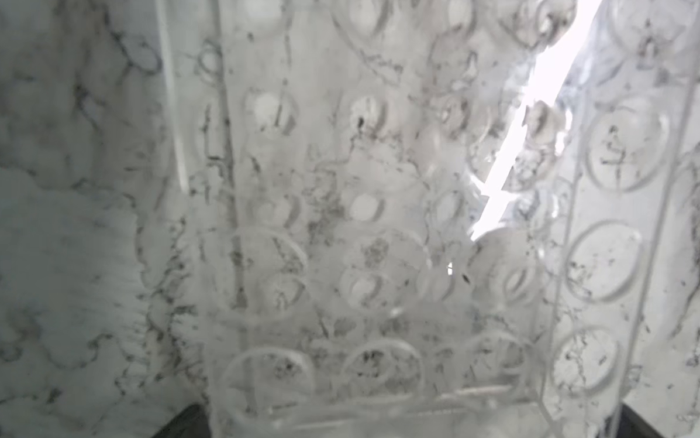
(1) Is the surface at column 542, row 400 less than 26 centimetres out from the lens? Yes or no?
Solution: yes
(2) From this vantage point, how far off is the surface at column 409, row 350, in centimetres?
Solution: 10.5 centimetres
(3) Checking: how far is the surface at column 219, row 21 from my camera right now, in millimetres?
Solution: 79 millimetres
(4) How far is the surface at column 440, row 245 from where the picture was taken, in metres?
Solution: 0.095 metres
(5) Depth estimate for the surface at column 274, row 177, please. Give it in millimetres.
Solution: 89 millimetres
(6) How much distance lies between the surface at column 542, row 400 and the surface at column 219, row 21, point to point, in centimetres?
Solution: 12.4 centimetres
